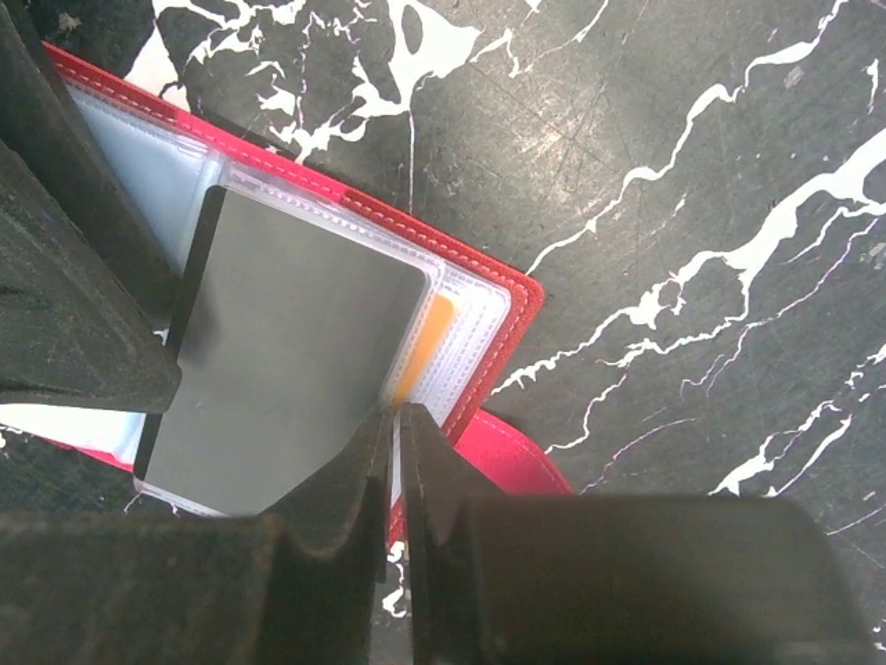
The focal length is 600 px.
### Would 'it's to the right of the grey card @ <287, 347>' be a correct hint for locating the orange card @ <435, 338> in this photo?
Yes.

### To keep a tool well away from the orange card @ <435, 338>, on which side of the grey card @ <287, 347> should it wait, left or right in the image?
Left.

